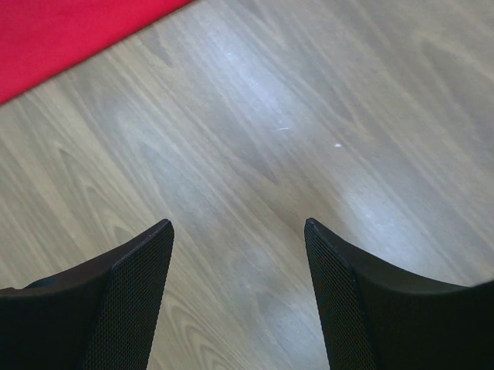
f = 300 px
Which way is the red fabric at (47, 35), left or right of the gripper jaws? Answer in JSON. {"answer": "left"}
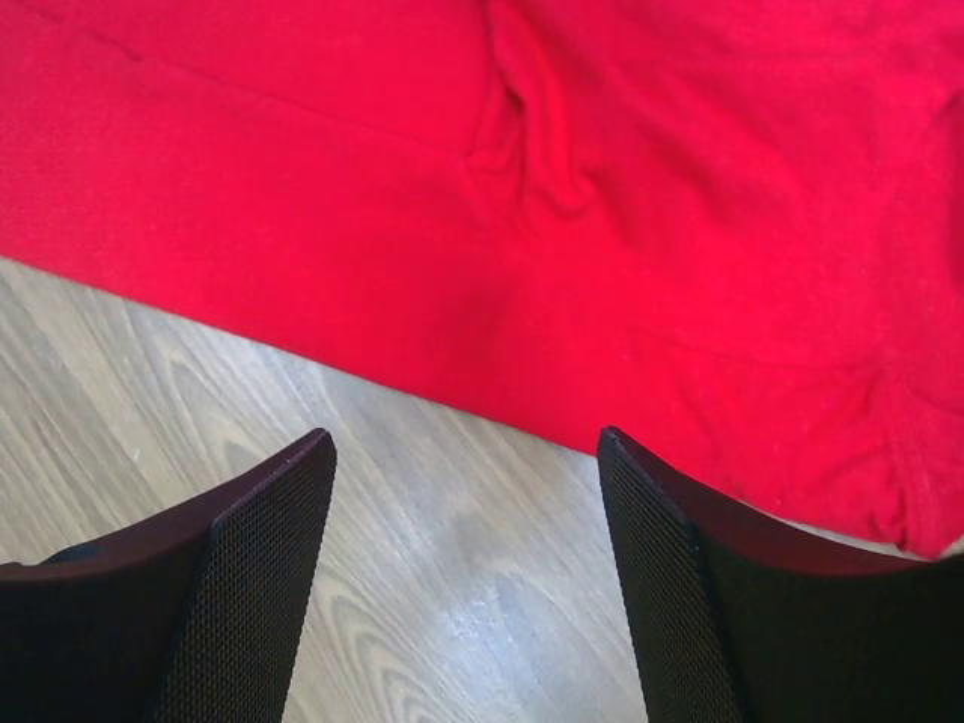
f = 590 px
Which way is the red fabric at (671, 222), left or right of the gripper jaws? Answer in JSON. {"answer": "right"}
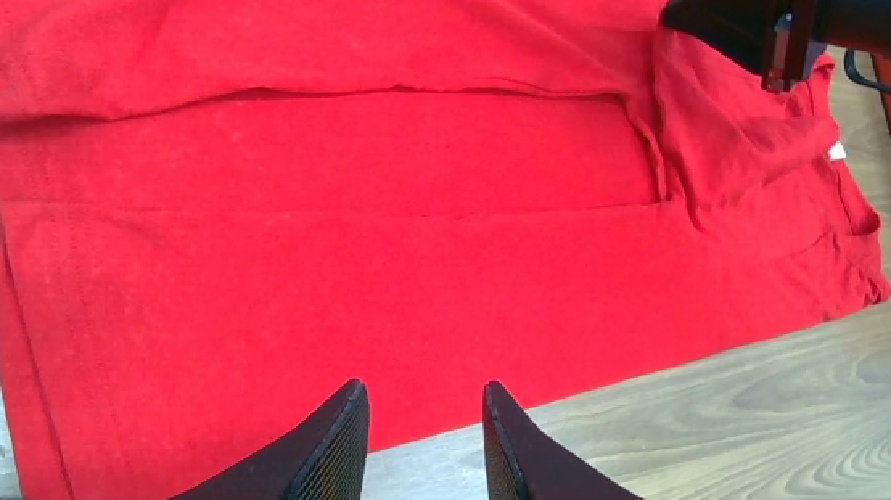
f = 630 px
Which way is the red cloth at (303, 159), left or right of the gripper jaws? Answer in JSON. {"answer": "left"}
